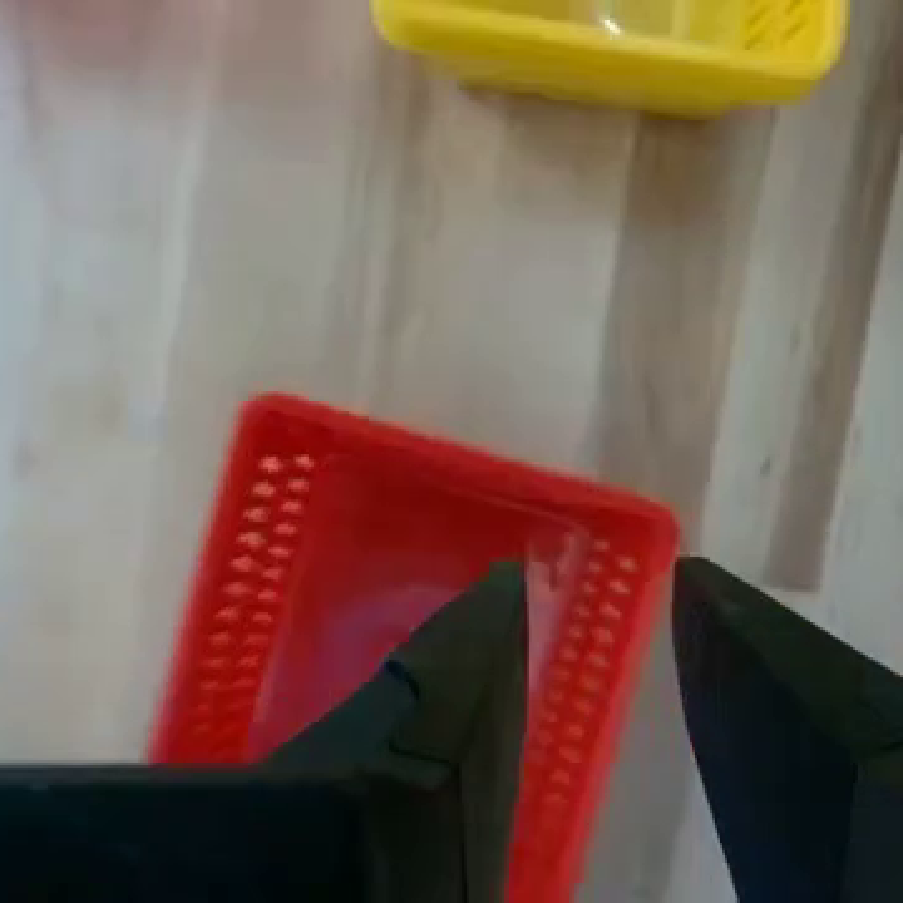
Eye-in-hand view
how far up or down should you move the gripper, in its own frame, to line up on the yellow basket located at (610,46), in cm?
up 8.3 cm
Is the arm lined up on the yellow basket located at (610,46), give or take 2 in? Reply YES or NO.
NO
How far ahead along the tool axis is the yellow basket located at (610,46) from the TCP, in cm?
12.5 cm
